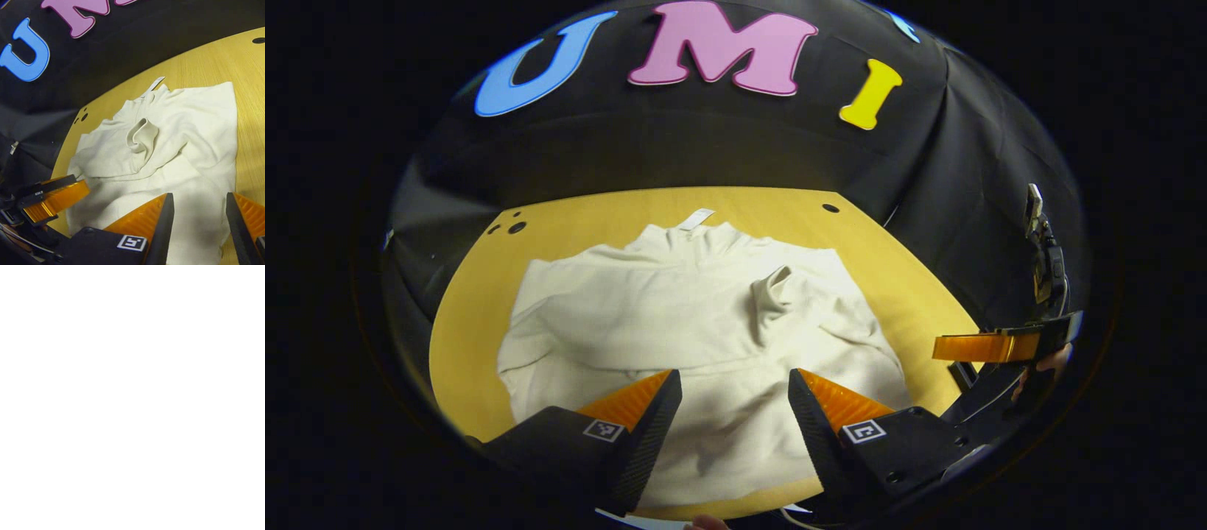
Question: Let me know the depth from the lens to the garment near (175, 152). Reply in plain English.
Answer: Its depth is about 11.5 inches.

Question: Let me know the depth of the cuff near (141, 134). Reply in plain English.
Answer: Its depth is about 12.9 inches.

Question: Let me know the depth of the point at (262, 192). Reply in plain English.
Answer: Its depth is about 6.4 inches.

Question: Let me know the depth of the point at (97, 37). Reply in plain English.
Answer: Its depth is about 21.6 inches.

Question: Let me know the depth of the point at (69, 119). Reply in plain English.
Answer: Its depth is about 41.2 inches.

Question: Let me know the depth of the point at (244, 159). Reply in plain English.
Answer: Its depth is about 8.3 inches.

